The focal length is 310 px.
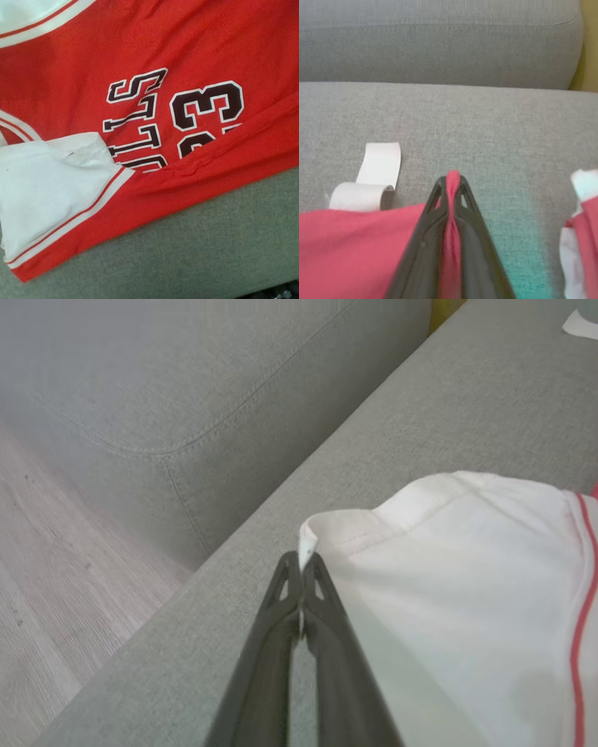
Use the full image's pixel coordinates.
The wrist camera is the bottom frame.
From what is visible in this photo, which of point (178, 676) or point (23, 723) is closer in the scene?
point (178, 676)

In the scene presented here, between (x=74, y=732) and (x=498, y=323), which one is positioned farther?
(x=498, y=323)

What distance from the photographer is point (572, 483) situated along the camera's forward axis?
0.17 metres

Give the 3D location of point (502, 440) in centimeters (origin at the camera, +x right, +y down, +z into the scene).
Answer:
(12.8, -5.2, 19.0)

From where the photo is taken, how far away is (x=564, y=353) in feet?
0.73

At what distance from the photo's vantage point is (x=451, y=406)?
0.22 m

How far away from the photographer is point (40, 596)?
0.58m

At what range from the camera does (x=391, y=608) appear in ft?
0.49

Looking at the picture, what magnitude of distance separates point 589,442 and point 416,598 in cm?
14.7

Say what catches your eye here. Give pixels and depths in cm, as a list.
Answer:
- grey sofa [430, 417]: 21.6 cm
- garment [461, 592]: 14.9 cm

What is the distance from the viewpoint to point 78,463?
33.2cm

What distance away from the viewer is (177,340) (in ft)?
1.03

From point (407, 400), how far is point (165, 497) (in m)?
0.23

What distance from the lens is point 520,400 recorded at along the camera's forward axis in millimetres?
205

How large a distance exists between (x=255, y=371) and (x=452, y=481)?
0.739 ft

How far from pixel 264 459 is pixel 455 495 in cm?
20.3

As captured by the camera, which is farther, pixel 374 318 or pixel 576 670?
pixel 374 318

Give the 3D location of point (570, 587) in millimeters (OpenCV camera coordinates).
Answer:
(132, 31, 142)
